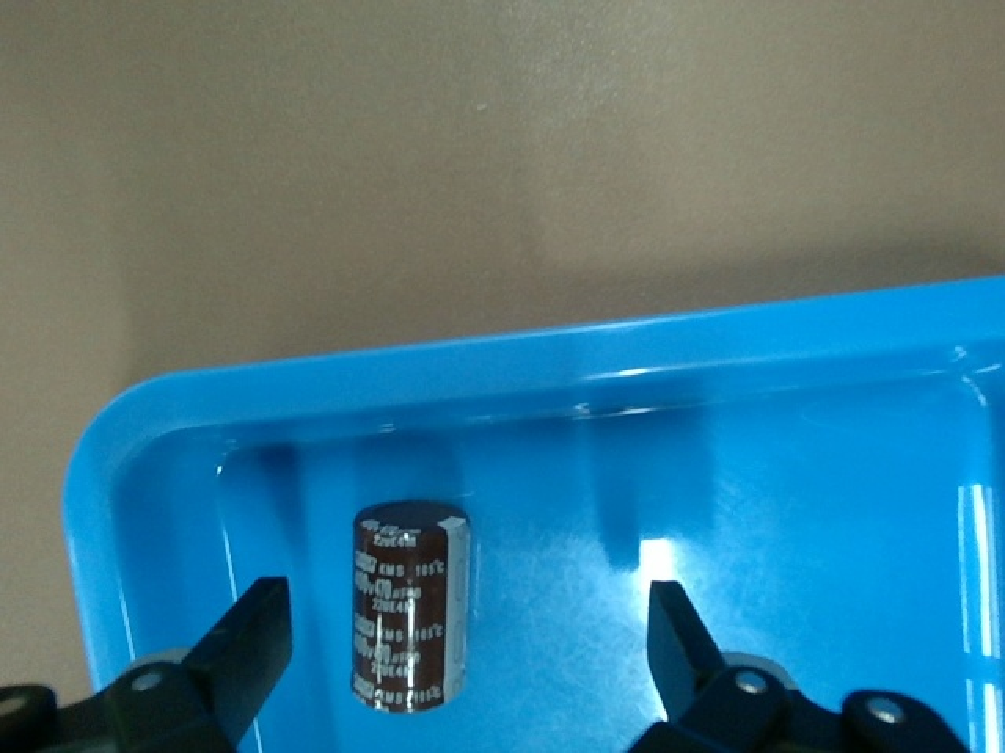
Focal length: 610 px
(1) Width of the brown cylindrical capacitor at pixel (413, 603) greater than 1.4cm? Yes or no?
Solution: Yes
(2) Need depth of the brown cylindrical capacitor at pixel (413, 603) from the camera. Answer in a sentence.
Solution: Seen from the camera, the brown cylindrical capacitor at pixel (413, 603) lies at a depth of 14.7cm.
